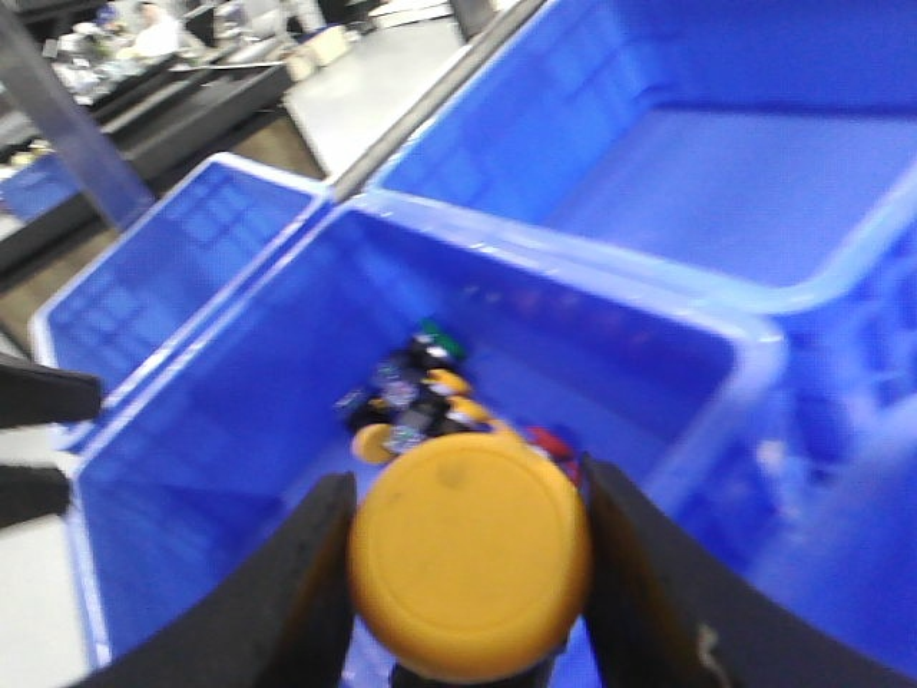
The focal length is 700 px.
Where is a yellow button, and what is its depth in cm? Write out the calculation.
Location: (469, 536)
Edges: (350, 557), (589, 557)
Span in the image = 589 − 350 = 239 px
Physical span ≈ 3.5 cm
Distance from the camera = focal length × physical span ÷ span in the image = 700 × 3.5 ÷ 239 = 10.3 cm
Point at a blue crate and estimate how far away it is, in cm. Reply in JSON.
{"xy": [718, 149], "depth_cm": 64.1}
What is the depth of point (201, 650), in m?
0.068
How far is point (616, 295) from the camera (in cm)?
34.9
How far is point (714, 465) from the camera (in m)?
0.262
